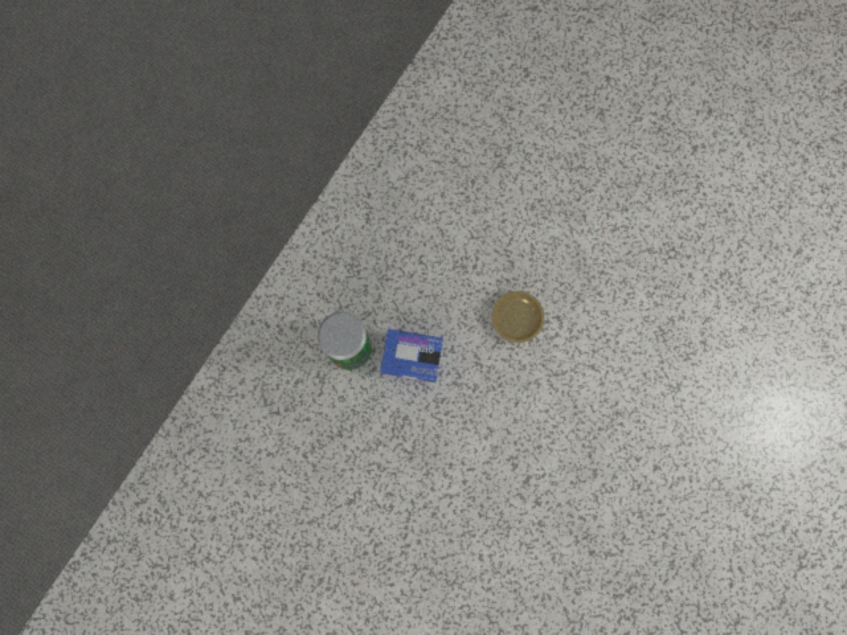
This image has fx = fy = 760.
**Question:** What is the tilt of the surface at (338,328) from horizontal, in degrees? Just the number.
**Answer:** 0

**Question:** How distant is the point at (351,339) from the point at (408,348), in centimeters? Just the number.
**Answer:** 12

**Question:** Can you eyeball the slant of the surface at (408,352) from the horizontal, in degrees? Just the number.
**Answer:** 0

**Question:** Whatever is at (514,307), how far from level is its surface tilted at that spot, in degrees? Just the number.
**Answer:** 2

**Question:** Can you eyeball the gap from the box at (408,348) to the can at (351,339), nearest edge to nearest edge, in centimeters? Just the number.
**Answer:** 2

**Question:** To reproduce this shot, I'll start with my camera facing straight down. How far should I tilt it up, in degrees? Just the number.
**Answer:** 11

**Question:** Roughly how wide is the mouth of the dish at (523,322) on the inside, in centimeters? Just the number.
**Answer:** 7

